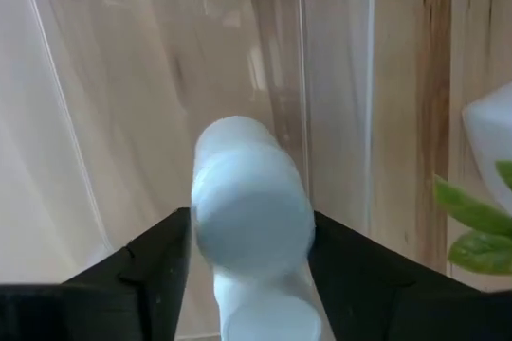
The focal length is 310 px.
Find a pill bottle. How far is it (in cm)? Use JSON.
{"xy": [250, 213], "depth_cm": 8.9}
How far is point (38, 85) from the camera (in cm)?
15.0
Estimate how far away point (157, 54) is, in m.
0.145
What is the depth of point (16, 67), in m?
0.147
